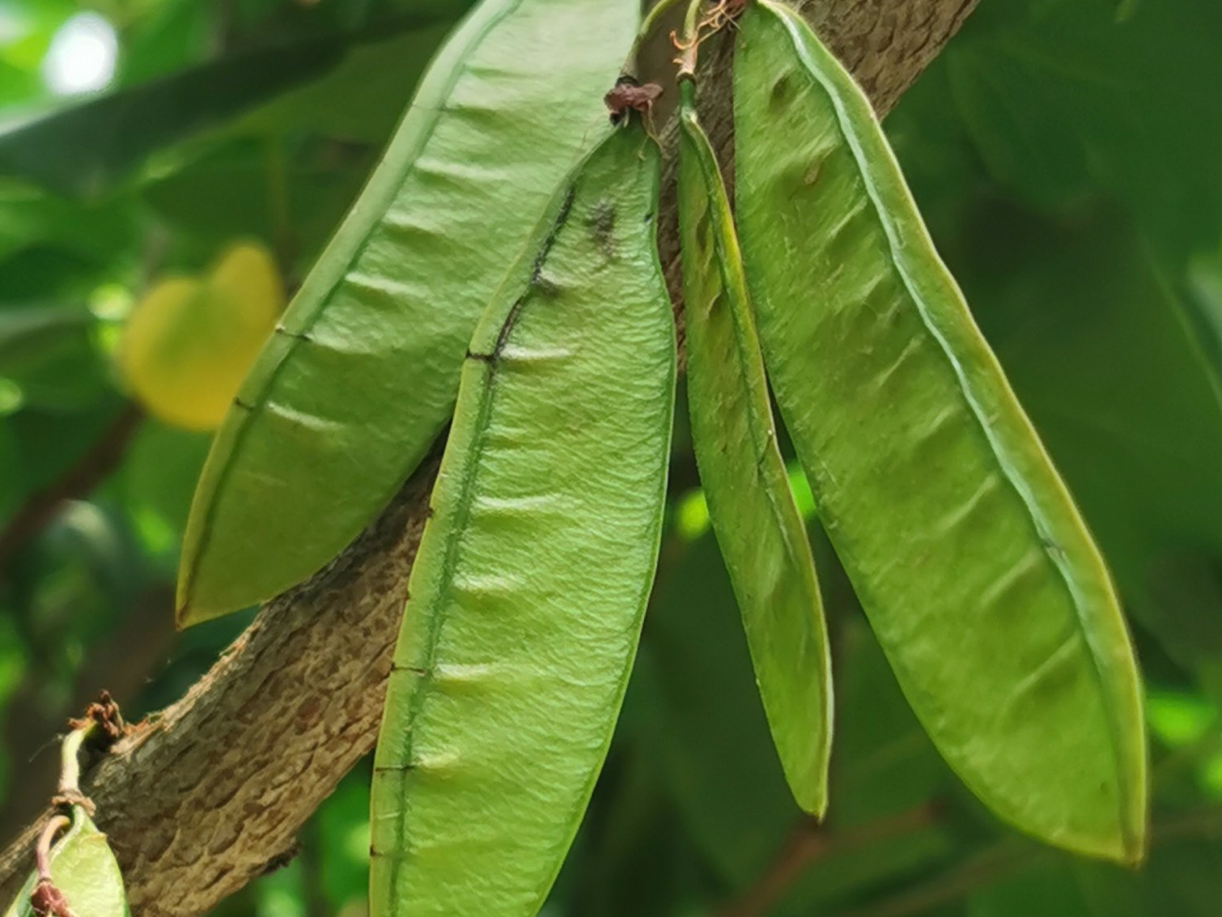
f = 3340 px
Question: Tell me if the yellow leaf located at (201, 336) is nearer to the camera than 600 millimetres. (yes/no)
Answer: yes

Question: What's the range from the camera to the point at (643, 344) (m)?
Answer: ~0.279 metres

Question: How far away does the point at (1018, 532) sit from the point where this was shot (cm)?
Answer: ~26.7 centimetres

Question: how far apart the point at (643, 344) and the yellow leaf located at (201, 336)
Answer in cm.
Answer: ~16.9 centimetres

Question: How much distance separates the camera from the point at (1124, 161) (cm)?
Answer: ~42.8 centimetres

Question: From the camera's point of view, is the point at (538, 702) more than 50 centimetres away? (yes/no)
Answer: no

